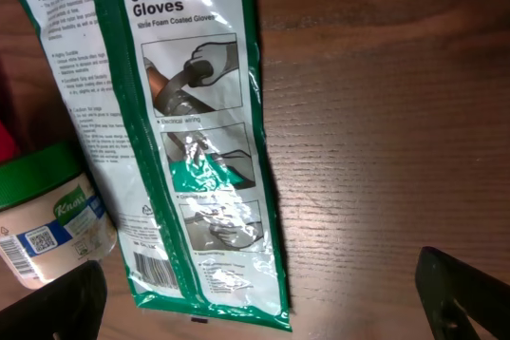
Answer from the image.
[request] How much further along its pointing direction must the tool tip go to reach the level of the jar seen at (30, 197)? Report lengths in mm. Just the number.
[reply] 86
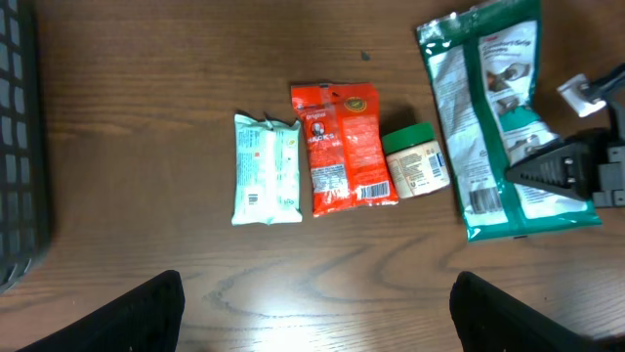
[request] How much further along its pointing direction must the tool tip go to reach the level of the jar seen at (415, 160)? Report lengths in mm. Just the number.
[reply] 273
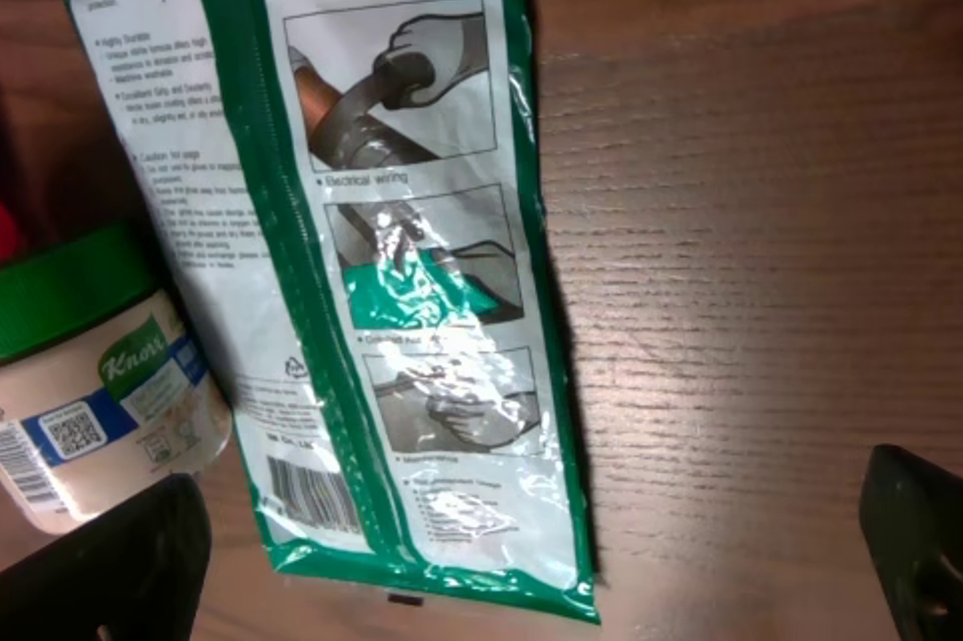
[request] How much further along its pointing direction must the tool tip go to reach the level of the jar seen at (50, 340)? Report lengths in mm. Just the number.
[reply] 86
